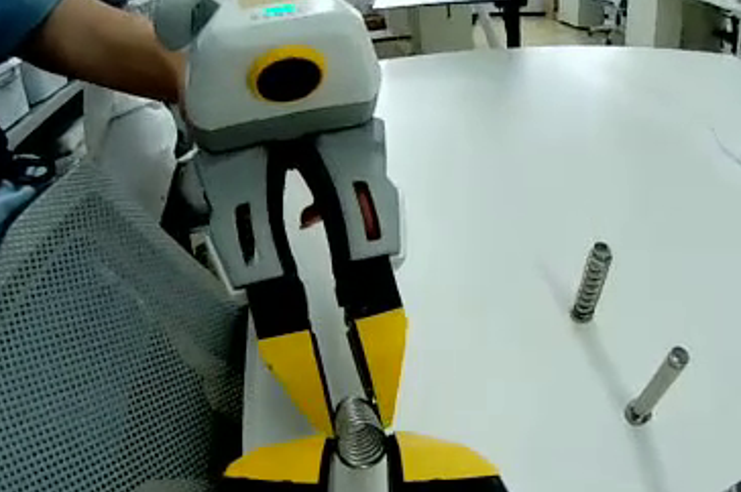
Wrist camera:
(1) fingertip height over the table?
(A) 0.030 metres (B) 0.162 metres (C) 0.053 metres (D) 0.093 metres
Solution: (D)
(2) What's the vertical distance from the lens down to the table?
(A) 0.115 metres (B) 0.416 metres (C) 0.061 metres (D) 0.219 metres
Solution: (D)
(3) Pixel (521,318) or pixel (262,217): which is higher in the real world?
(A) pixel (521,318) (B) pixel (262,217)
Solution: (B)
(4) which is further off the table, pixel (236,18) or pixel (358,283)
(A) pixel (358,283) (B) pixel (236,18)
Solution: (B)
